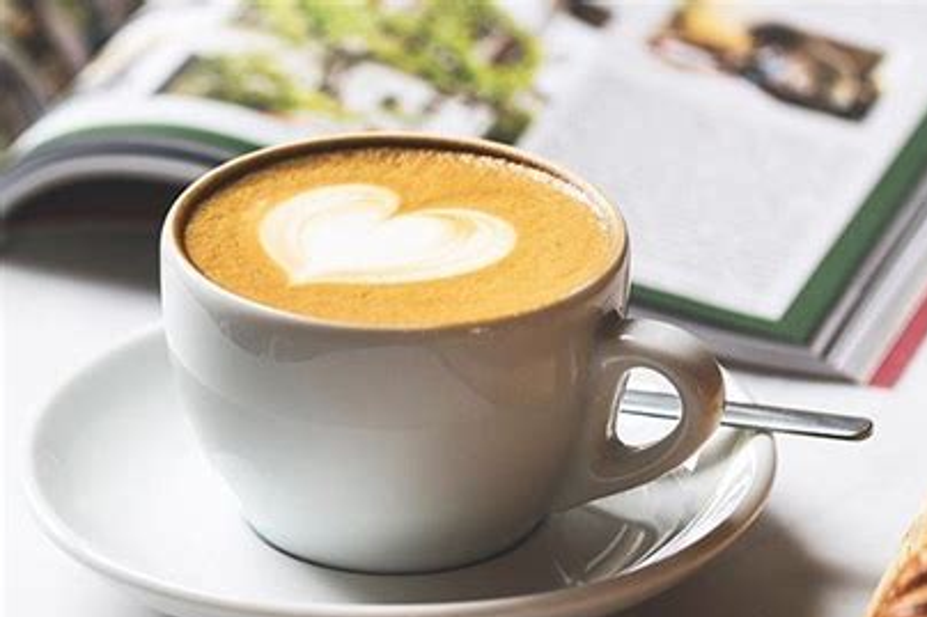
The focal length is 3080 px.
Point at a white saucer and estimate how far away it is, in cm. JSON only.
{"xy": [290, 604], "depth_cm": 60.0}
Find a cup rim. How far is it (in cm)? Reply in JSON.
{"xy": [388, 141], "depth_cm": 68.0}
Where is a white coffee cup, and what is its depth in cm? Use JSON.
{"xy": [418, 404], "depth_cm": 60.8}
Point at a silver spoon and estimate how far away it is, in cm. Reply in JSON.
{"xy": [756, 416], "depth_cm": 66.8}
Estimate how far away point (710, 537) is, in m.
0.63
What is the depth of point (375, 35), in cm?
85.2
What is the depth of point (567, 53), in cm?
86.1
